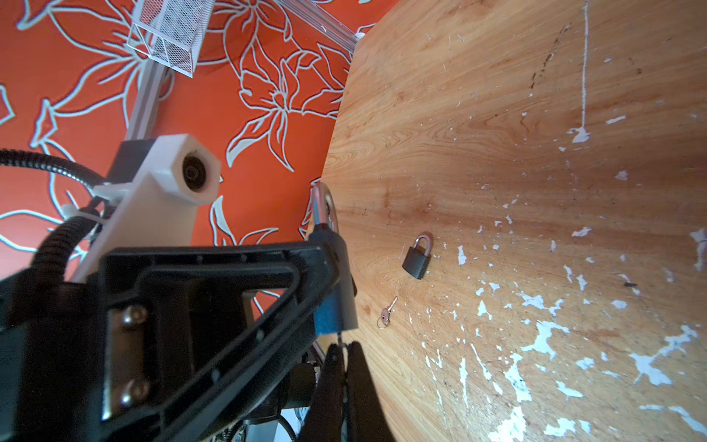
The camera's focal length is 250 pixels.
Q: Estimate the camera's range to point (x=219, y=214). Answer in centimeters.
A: 64.4
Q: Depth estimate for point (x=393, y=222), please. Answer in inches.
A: 15.2
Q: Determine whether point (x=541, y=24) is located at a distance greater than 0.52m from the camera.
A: No.
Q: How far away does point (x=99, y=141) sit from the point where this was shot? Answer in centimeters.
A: 52.6
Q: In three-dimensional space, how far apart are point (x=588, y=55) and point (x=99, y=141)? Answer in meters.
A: 0.797
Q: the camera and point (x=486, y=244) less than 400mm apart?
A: Yes.
